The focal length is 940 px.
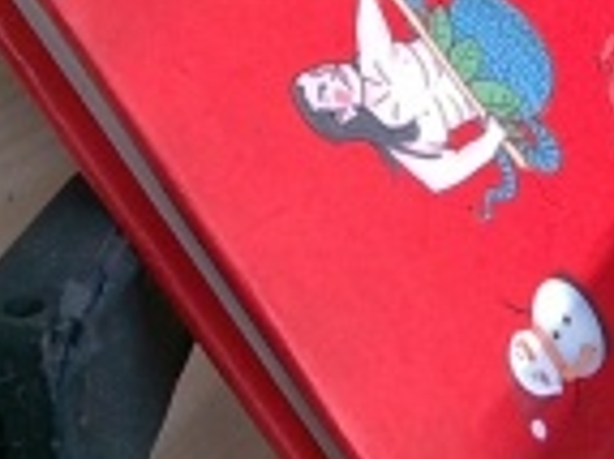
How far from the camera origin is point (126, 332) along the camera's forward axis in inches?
3.14

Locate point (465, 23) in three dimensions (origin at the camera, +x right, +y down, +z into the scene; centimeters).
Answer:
(1.6, -2.1, 9.2)

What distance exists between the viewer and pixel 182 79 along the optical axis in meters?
0.076

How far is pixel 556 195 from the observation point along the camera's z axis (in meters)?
0.092

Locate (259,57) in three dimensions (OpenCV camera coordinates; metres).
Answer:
(-0.004, -0.015, 0.080)

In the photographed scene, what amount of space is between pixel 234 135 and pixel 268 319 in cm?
1.5

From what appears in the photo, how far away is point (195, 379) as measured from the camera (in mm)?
131

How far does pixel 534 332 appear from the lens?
86 mm

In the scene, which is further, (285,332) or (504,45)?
(504,45)

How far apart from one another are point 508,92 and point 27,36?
46mm

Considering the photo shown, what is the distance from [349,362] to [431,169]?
0.020 meters

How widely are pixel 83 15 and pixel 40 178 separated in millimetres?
61

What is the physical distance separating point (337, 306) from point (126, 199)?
0.76 inches

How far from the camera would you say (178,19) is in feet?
0.253

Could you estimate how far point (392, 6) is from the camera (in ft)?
0.290

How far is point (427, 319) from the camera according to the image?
0.081 meters

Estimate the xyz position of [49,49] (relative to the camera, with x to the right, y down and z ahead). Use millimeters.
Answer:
(-21, -15, 76)

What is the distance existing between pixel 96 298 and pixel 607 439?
4.8 centimetres

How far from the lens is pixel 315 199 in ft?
0.258
